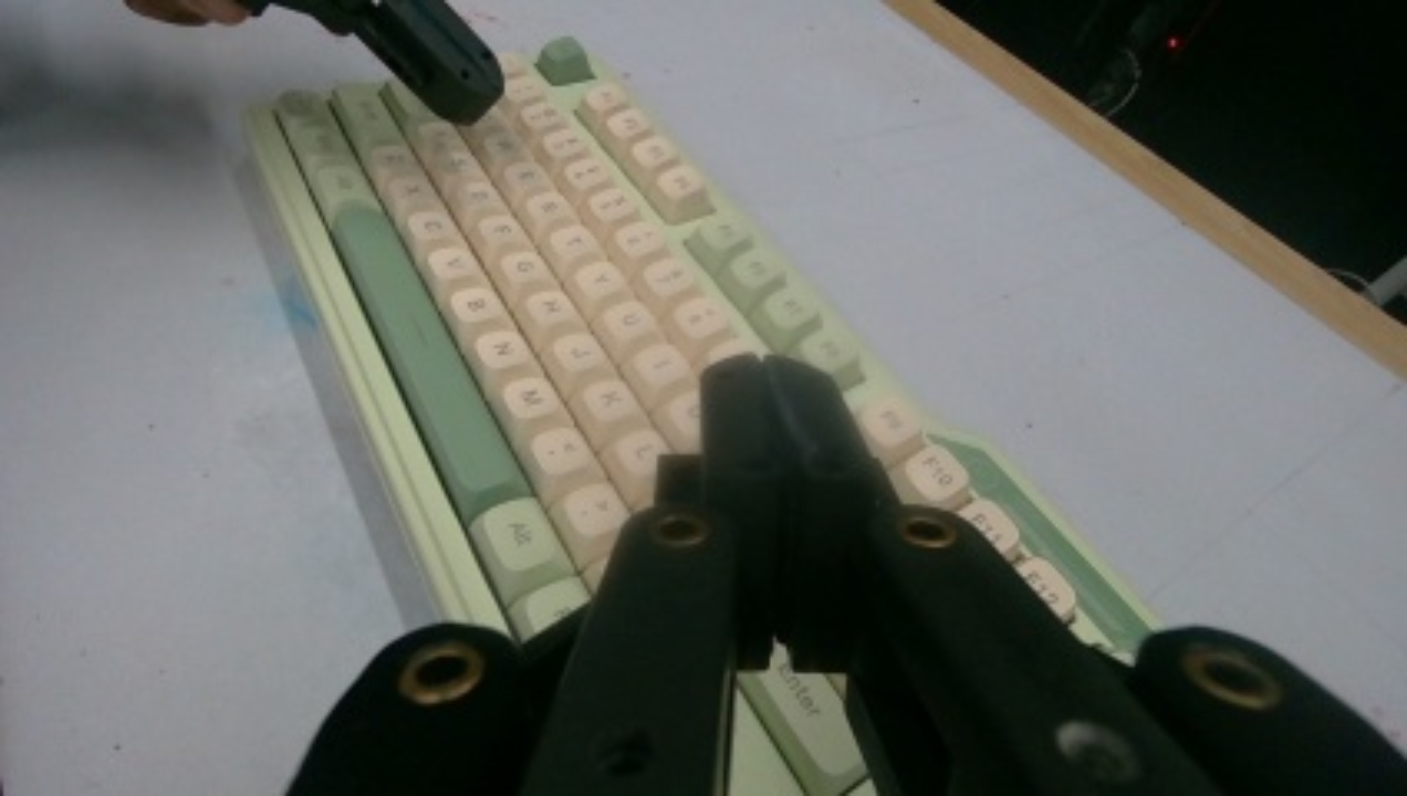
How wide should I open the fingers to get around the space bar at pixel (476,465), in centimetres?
Approximately 1.7 cm
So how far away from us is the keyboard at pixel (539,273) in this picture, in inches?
Approximately 8.7 in
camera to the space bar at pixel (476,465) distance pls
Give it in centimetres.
Approximately 17.9 cm
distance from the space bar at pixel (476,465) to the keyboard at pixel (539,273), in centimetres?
Approximately 7.0 cm
